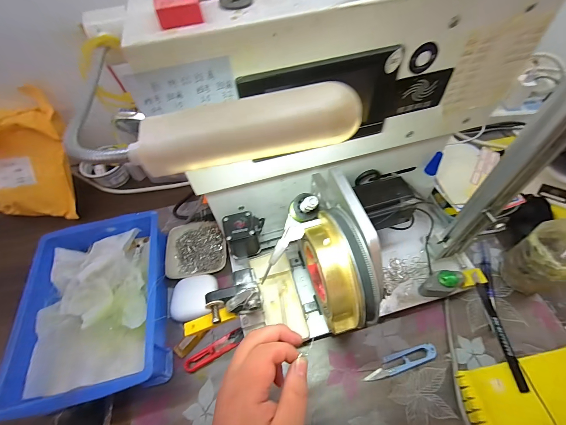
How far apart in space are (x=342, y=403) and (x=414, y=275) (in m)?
0.20

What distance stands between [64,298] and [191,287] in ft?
0.58

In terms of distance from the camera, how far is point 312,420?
34.0 centimetres

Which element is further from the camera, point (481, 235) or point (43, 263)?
point (481, 235)

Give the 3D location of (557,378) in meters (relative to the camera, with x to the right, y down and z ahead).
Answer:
(0.321, 0.194, 0.327)

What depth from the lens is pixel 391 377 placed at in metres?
0.36

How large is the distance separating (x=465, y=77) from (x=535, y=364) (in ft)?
1.13

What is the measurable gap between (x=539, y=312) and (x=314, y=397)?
336mm

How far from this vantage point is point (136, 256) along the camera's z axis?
1.507 ft

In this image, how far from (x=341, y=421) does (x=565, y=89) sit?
39.6cm

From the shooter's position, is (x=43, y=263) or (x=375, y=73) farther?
(x=43, y=263)

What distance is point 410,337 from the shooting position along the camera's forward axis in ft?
1.27

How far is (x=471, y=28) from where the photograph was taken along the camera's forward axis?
23.0 cm

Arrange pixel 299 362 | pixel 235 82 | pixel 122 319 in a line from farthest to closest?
pixel 122 319 → pixel 299 362 → pixel 235 82

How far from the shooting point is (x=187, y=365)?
0.38 meters

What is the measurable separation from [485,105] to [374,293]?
0.24 meters

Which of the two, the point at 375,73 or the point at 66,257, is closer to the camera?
the point at 375,73

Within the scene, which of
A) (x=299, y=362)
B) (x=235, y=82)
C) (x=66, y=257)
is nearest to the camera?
(x=235, y=82)

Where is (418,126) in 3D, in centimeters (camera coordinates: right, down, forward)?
(14.9, -9.4, 30.7)

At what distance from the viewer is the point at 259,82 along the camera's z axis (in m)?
0.22

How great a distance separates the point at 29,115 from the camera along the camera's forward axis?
476 millimetres

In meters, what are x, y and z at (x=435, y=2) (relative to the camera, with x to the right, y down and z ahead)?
(0.113, -0.156, 0.207)

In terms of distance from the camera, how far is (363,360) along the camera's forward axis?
1.220 ft
